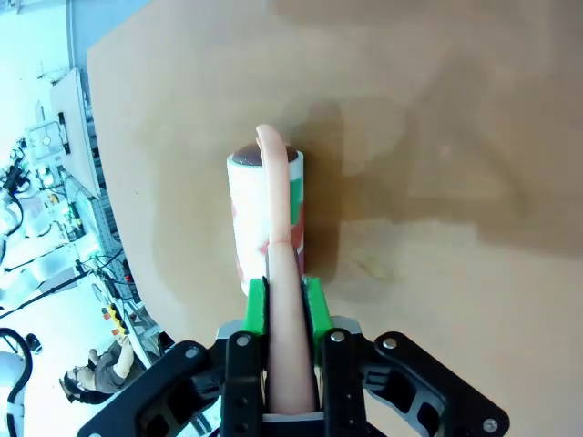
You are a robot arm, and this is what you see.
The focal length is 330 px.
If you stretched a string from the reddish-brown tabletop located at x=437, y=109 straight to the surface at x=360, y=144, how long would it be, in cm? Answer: ~5.1 cm
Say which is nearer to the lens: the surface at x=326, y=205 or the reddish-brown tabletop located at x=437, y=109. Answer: The closer one is the reddish-brown tabletop located at x=437, y=109.
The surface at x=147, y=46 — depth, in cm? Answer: I'd say 32.1 cm.
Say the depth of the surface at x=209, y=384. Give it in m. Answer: The depth is 0.100 m.
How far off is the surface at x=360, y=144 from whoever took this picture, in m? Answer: About 0.183 m.
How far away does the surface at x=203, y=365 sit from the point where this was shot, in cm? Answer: About 10.0 cm from the camera.
